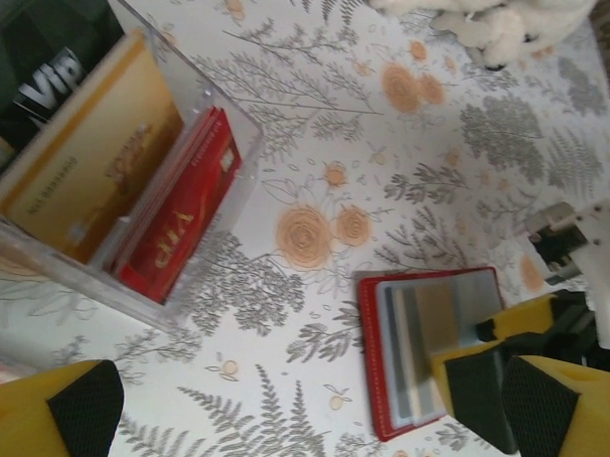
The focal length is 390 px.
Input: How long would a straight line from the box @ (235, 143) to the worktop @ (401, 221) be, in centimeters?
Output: 16
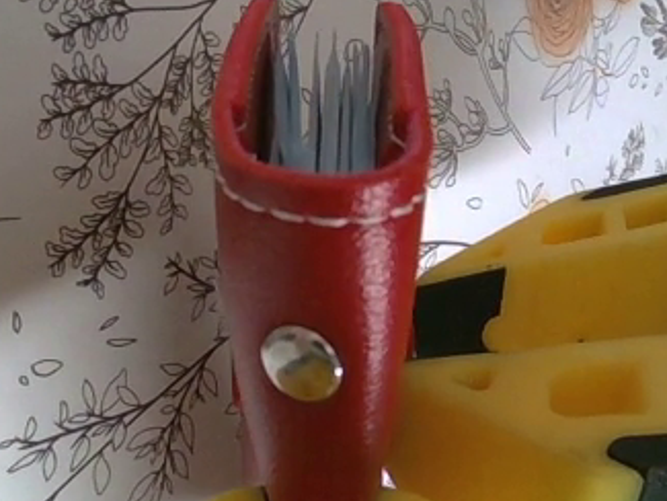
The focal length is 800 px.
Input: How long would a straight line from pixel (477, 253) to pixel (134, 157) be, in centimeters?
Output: 6
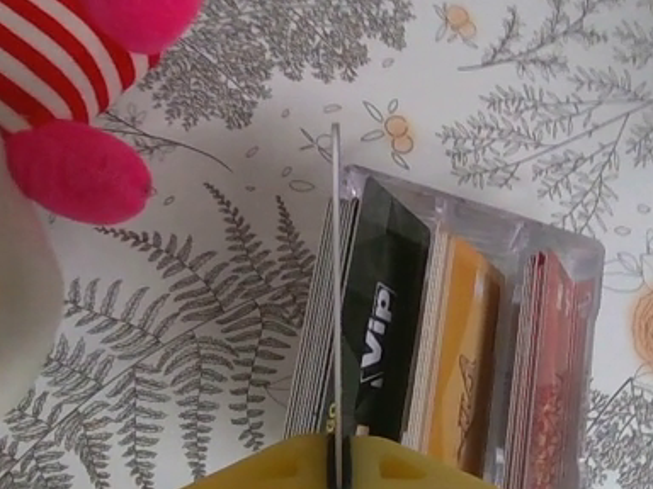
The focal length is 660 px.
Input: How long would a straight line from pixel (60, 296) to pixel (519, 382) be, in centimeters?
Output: 14
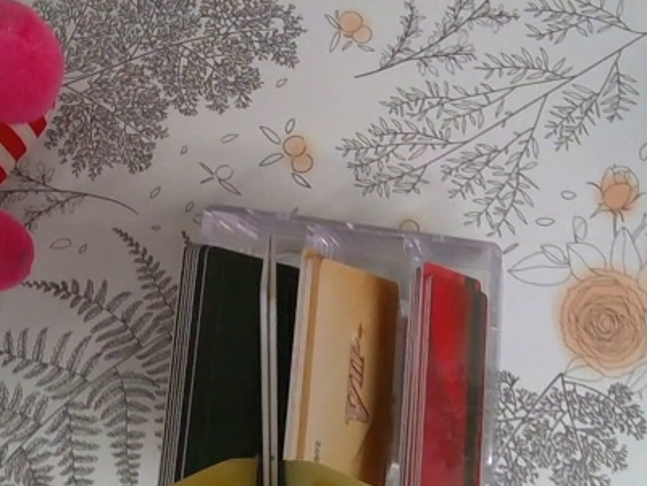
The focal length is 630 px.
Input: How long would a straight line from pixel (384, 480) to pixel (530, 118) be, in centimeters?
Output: 16
